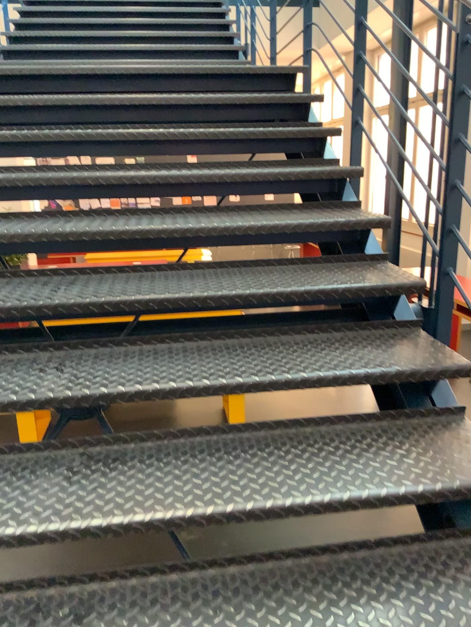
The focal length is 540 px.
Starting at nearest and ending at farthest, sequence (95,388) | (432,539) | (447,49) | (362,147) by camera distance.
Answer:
(432,539)
(95,388)
(447,49)
(362,147)

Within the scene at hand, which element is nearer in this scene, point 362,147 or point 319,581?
point 319,581

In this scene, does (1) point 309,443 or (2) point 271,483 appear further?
(1) point 309,443

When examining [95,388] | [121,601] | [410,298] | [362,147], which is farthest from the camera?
[362,147]

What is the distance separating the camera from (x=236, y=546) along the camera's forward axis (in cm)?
193

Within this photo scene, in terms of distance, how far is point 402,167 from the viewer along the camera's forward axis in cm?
197

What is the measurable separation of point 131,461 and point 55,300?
583 millimetres

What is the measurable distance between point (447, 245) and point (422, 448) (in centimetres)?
65

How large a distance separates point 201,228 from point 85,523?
1205mm

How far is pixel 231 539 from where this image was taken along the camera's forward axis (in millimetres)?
1930

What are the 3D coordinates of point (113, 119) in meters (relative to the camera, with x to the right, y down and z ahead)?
(-0.59, -0.95, 2.60)

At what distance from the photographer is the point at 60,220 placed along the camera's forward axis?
6.46 ft

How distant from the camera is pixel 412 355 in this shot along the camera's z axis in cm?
156

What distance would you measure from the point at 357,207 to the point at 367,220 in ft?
0.75

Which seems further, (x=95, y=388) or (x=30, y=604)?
(x=95, y=388)

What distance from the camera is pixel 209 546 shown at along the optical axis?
1.80 metres

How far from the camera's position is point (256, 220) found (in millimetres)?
2044

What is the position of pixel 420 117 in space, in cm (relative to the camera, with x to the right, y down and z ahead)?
(63, -67, 181)

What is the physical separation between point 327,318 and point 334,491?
0.75m

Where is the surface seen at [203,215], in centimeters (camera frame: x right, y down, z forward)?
(-12, -38, 206)

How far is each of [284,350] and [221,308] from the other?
0.31 metres

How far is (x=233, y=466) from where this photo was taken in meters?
1.32

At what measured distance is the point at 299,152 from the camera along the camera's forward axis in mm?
2557
